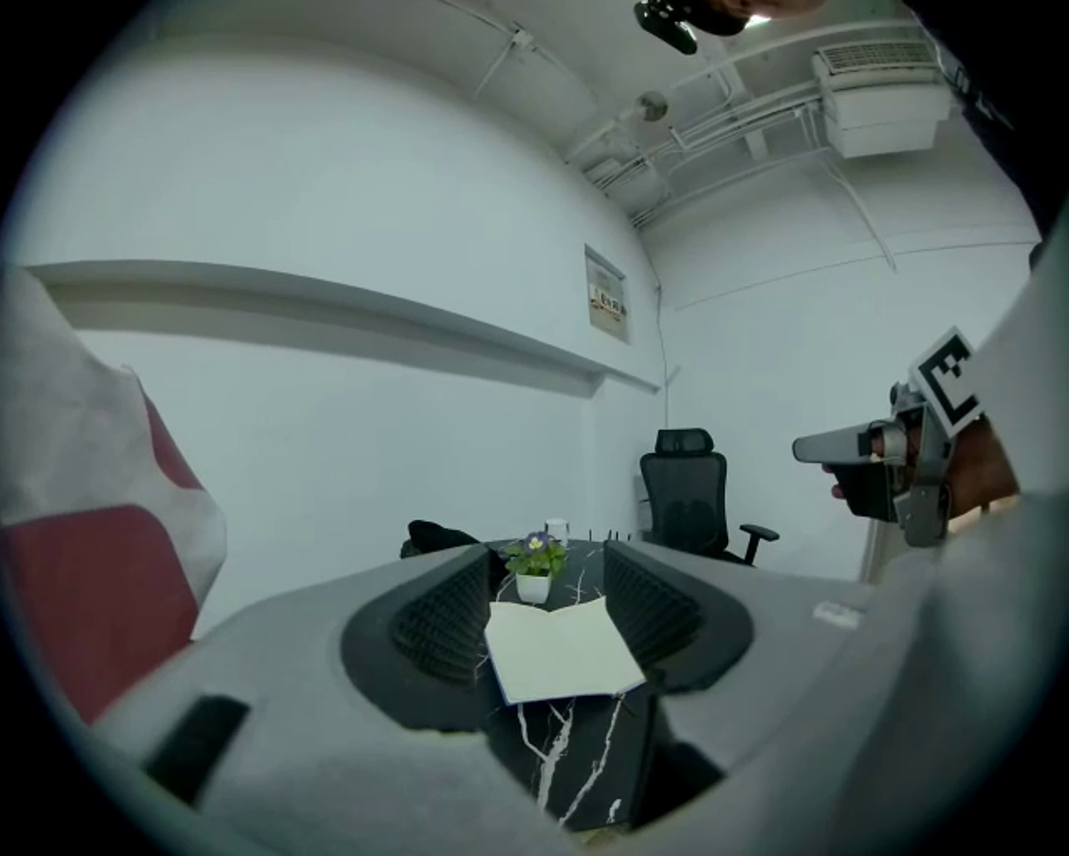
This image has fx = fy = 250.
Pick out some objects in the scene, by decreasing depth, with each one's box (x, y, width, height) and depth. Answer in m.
1. black office chair: [640, 428, 140, 137], 1.280 m
2. white cup: [545, 518, 25, 29], 0.713 m
3. black bag: [401, 520, 107, 72], 0.534 m
4. potted flower plant: [504, 532, 62, 72], 0.453 m

